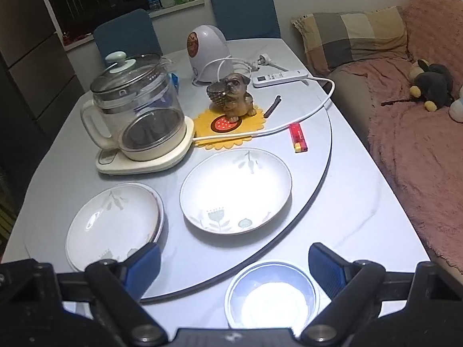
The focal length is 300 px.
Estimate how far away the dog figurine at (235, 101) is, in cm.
68.4
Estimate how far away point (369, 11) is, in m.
1.59
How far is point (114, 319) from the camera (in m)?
0.06
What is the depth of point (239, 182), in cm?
53.9
